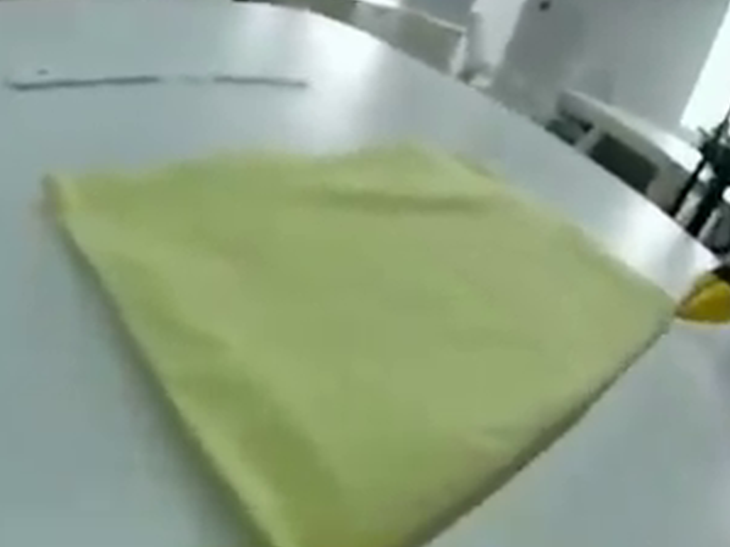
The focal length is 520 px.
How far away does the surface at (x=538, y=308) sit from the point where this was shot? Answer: From the viewpoint of this photo, the surface at (x=538, y=308) is 27.6 cm away.
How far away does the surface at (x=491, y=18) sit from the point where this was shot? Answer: From the viewpoint of this photo, the surface at (x=491, y=18) is 398.5 cm away.
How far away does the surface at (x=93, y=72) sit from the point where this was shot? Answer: From the viewpoint of this photo, the surface at (x=93, y=72) is 39.6 cm away.
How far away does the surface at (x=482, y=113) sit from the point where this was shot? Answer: From the viewpoint of this photo, the surface at (x=482, y=113) is 70.6 cm away.
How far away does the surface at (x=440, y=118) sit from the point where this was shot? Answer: From the viewpoint of this photo, the surface at (x=440, y=118) is 58.2 cm away.
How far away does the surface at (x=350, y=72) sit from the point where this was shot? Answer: From the viewpoint of this photo, the surface at (x=350, y=72) is 64.5 cm away.
